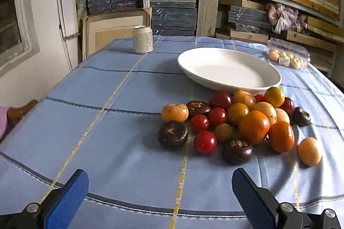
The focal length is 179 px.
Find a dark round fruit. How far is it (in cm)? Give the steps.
Location: (173, 134)
Edge pixels: (158, 135), (189, 135)
Size in pixels = 189 - 158 = 31 px
Physical size: about 4.0 cm
Depth = focal length * physical size / size in pixels = 179 * 4.0 / 31 = 23.1 cm
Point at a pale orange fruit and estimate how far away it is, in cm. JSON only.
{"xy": [309, 151], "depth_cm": 18.6}
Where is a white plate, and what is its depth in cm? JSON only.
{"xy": [230, 68], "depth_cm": 43.6}
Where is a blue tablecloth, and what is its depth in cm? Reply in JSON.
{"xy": [107, 154], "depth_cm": 23.0}
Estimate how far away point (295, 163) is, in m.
0.198
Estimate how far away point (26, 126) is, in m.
0.267
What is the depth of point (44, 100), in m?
0.327
